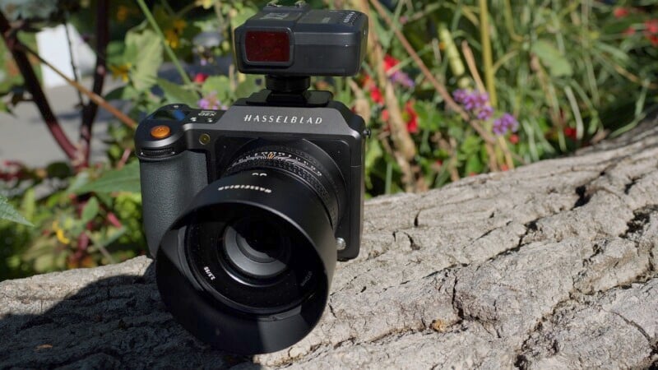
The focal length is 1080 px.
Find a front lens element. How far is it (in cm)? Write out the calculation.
Position in the image: (257, 247)
Endpoints: (224, 233), (288, 261)
Span in the image = √((288 - 224)² + (261 - 233)²) = 70 px
Physical span ≈ 4.2 cm
Depth = focal length × physical span / span in the image = 1080 × 4.2 / 70 = 64.8 cm
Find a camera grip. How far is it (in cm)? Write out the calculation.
Position in the image: (169, 191)
Endpoints: (149, 251), (189, 150)
Span in the image = √((189 - 149)² + (251 - 150)²) = 109 px
Physical span ≈ 7.0 cm
Depth = focal length × physical span / span in the image = 1080 × 7.0 / 109 = 69.4 cm
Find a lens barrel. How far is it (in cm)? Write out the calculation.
Position in the image: (255, 251)
Endpoints: (206, 341), (314, 145)
Span in the image = √((314 - 206)² + (341 - 145)²) = 224 px
Physical span ≈ 13.2 cm
Depth = focal length × physical span / span in the image = 1080 × 13.2 / 224 = 63.6 cm
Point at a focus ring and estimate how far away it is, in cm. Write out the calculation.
Position in the image: (294, 168)
Endpoints: (247, 152), (337, 191)
Span in the image = √((337 - 247)² + (191 - 152)²) = 98 px
Physical span ≈ 5.9 cm
Depth = focal length × physical span / span in the image = 1080 × 5.9 / 98 = 65.0 cm
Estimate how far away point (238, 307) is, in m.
0.65
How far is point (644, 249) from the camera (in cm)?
69.3
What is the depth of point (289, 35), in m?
0.65
